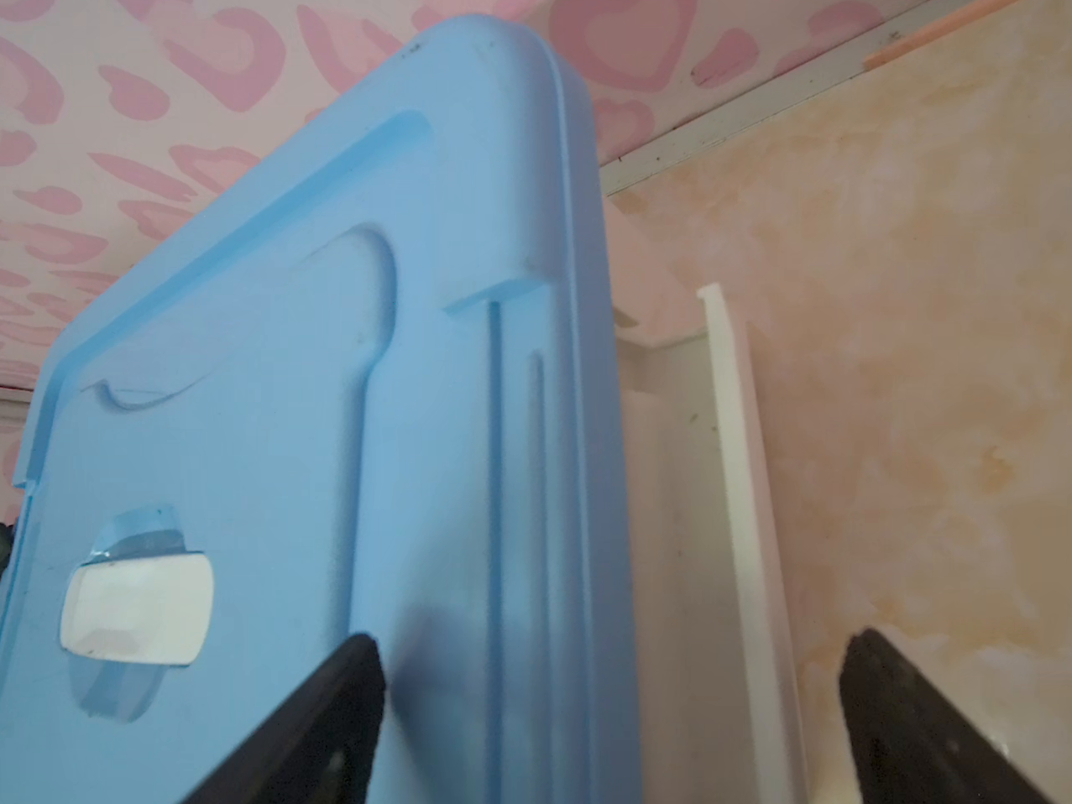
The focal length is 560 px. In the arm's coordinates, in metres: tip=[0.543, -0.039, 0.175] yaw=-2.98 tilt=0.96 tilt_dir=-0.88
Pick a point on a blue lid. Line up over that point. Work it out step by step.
Blue lid: pixel (327, 402)
Spot straight below the gripper: (599, 665)
Gap right in the image ≈ -0.059 m
Gap up in the image ≈ 0.046 m
Image right, in the arm's axes = (cos(yaw), sin(yaw)) = (cos(-2.98), sin(-2.98)) = (-0.987, -0.161)
Image up, in the arm's axes = (-sin(yaw), cos(yaw)) = (0.161, -0.987)
Move = gap right × image right + gap up × image up = -0.059 × (-0.987, -0.161) + 0.046 × (0.161, -0.987) = (0.066, -0.036) m
Target = tip + move = (0.543, -0.039) + (0.066, -0.036) = (0.609, -0.075) m
Distance to move = √(0.066² + (-0.036)²) = 0.075 m
Lined up already (within 0.02 m)? 0.075 ≥ 0.02, so no
